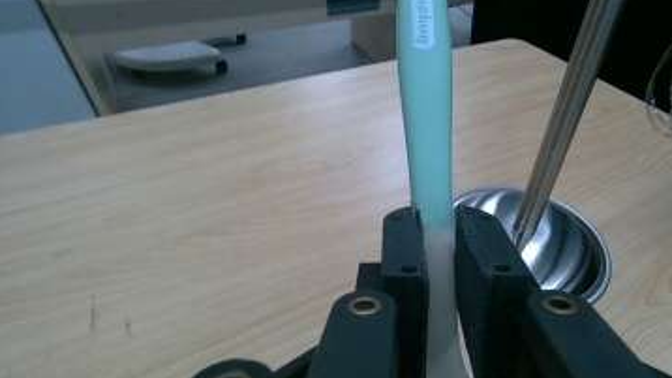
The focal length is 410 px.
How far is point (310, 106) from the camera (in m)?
0.488
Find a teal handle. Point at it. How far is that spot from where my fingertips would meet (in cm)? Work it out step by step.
Where the fingertips would meet: at (431, 241), depth ≈ 11.2 cm
Teal handle: at (423, 17), depth ≈ 10.4 cm
Forward = object depth - fingertip depth = 10.4 - 11.2 = -0.8 cm
Right of the fingertips ≈ -0.3 cm
Down from the fingertips ≈ -5.8 cm
Straight-line distance = √(forward² + right² + down²) = √((-0.8)² + (-0.3)² + (-5.8)²) = 5.9 cm
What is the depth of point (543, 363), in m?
0.063
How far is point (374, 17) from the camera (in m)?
1.760
